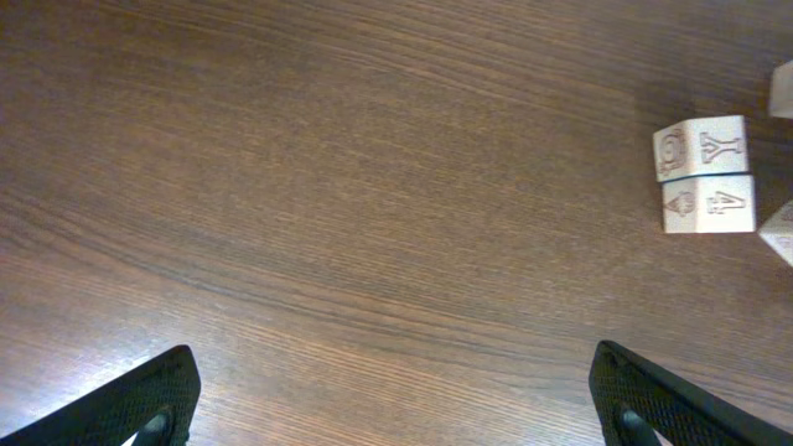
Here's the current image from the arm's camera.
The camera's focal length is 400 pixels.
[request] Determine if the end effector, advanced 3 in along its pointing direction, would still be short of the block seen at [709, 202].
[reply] Yes
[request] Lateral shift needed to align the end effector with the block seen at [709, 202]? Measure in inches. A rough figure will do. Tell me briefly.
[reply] Around 7 in right.
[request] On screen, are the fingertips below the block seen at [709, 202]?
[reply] Yes.
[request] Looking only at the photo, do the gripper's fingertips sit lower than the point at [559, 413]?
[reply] No.
